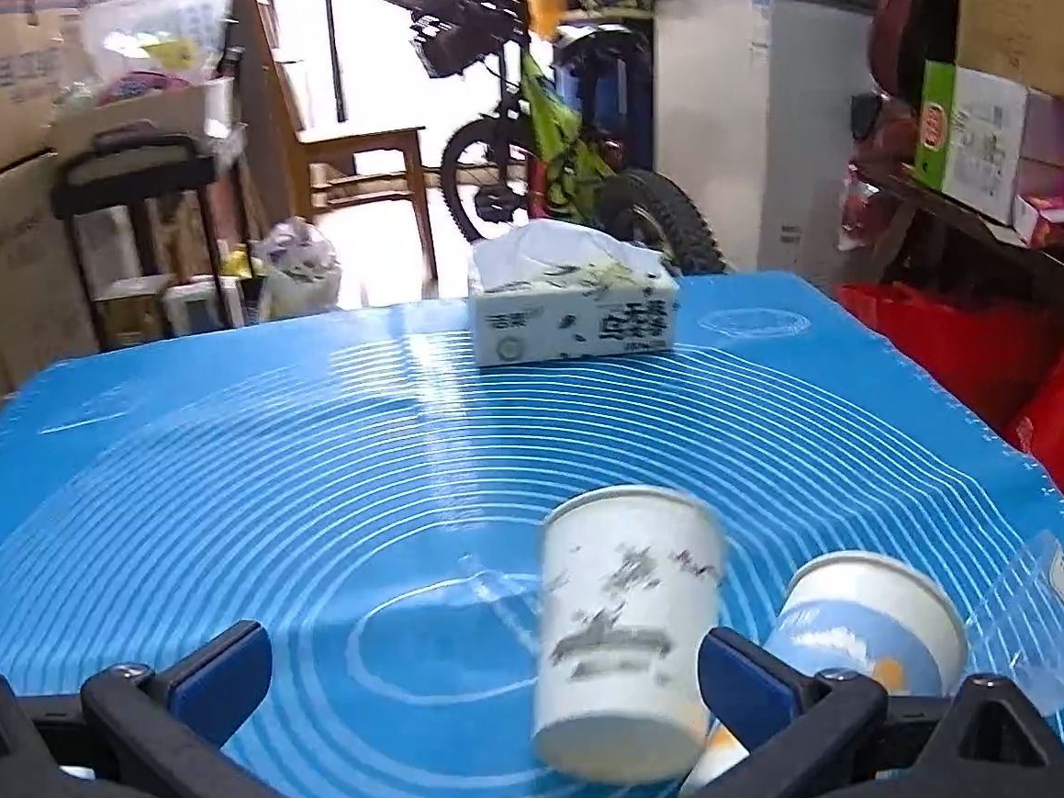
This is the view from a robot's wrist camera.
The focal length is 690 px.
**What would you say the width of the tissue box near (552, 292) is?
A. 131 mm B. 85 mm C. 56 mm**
B

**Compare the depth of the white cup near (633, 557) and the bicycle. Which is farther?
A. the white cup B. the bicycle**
B

